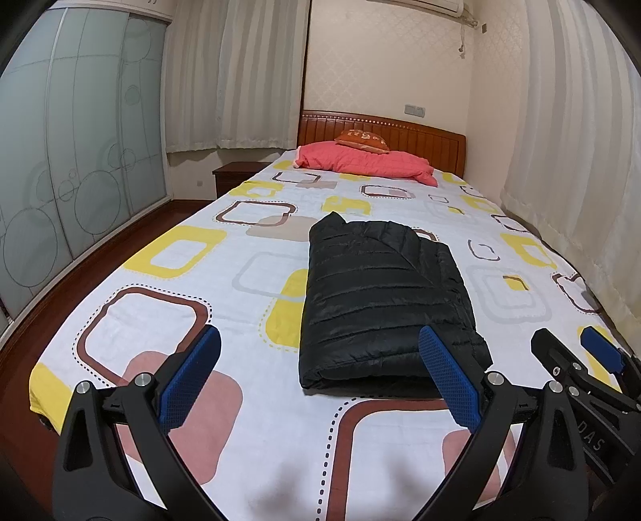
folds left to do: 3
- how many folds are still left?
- There are 3 folds left.
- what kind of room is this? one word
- Bedroom
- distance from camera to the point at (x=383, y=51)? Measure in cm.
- About 142 centimeters.
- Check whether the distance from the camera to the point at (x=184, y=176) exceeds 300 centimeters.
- No.
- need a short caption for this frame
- A folded black quilted item lies on a bed with a patterned sheet, with gripper jaws in the foreground.
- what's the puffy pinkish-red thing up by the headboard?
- It looks like a pillow.
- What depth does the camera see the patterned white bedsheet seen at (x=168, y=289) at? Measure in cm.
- About 43 centimeters.
